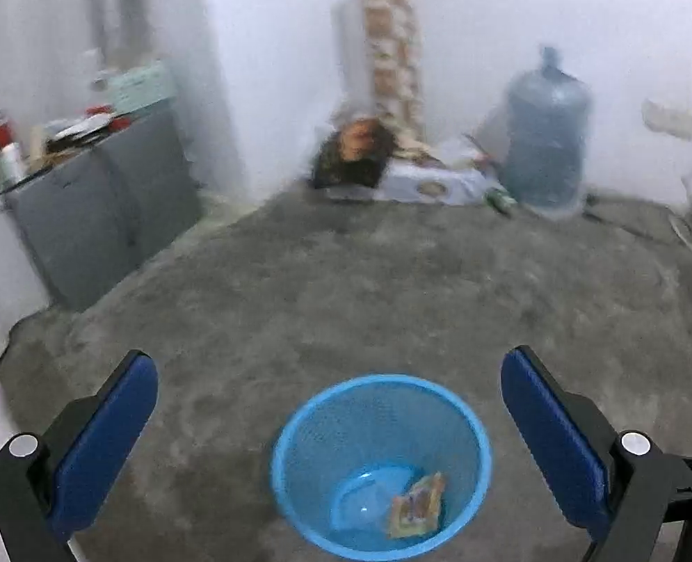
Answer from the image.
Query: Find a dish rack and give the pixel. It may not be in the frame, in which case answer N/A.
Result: N/A
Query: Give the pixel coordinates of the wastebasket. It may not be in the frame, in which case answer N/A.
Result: (379,389)
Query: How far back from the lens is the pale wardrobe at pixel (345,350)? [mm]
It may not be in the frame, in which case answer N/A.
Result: N/A
